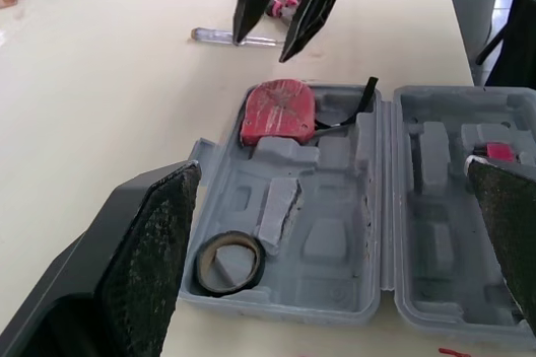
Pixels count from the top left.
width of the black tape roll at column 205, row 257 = 4.5 cm
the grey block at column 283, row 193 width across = 1.7 cm
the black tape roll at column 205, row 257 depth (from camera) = 25.3 cm
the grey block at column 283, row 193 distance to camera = 28.2 cm
